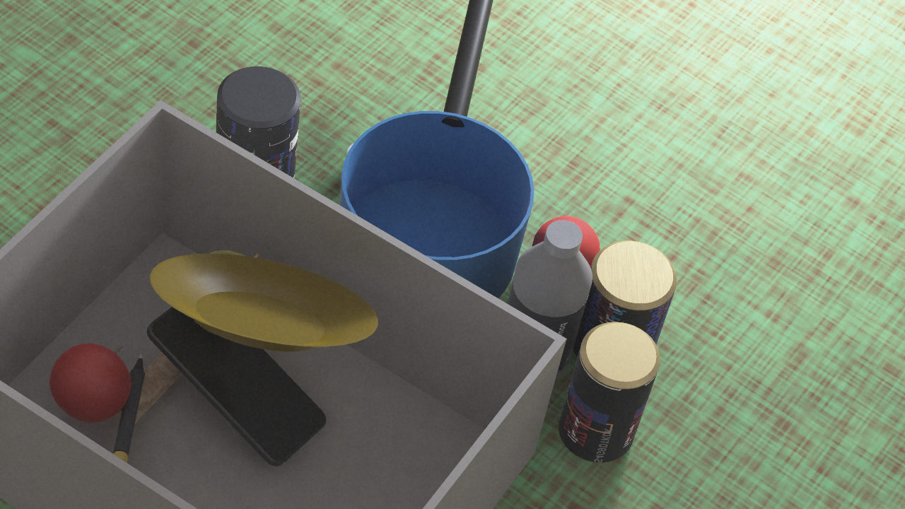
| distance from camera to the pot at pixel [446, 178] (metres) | 1.82 |
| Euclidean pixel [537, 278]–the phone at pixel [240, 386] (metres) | 0.26 |
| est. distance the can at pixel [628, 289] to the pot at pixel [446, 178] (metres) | 0.26 |
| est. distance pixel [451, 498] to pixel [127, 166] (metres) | 0.41 |
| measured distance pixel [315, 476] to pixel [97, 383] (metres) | 0.20 |
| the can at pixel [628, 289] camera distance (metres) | 1.64 |
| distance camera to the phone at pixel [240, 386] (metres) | 1.61 |
